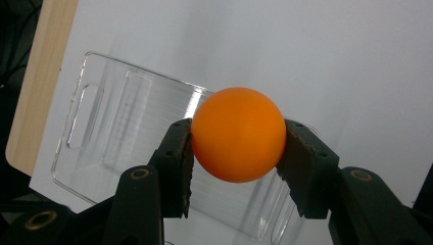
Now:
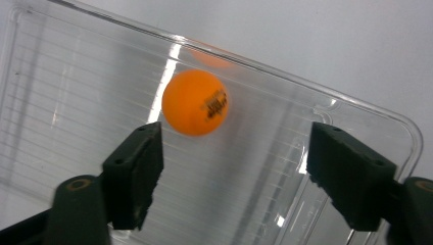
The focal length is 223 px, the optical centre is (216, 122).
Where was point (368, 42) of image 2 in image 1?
[321, 88]
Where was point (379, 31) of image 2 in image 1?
[327, 82]
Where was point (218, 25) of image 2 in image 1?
[238, 78]
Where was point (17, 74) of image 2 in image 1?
[126, 104]
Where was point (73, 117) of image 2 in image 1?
[154, 129]
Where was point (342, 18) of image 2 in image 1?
[306, 75]
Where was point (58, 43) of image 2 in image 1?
[149, 88]
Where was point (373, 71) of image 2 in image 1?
[325, 104]
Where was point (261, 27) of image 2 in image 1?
[262, 80]
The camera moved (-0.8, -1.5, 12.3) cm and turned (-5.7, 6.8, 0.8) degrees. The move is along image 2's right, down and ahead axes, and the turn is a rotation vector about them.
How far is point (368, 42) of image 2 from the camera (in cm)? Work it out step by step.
Same point in image 1: (321, 88)
Lens distortion: small
Corrected for the turn = (321, 88) rotated by (5.7, -6.8, -0.8) degrees = (291, 66)
Parallax in x = 291 - 368 = -77 px
Pixels from centre = 291 - 216 = 75 px
Depth = (focal length × move right - pixels from centre × move ahead) / parallax = (223 × (-0.8) - 75 × 12.3) / (-77) = (-178.4 - 922.5) / (-77) = -1100.9 / (-77) = 14.3 cm
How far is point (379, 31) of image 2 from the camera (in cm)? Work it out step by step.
Same point in image 1: (327, 82)
Lens distortion: small
Corrected for the turn = (327, 82) rotated by (5.7, -6.8, -0.8) degrees = (297, 60)
Parallax in x = 297 - 379 = -82 px
Pixels from centre = 297 - 216 = 81 px
Depth = (focal length × move right - pixels from centre × move ahead) / parallax = (223 × (-0.8) - 81 × 12.3) / (-82) = (-178.4 - 996.3) / (-82) = -1174.7 / (-82) = 14.3 cm
